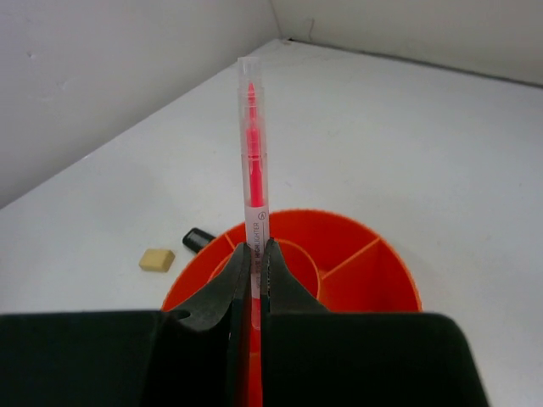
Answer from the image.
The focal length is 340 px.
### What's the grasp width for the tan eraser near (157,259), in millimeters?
Around 24 millimeters, I'd say.

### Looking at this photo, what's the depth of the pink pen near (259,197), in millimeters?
It's roughly 131 millimeters from the lens.

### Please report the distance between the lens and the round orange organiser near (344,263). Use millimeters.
Maybe 184 millimeters.

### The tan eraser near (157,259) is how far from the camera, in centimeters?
Looks like 35.5 centimeters.

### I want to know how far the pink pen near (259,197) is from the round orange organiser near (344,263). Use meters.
Around 0.077 meters.

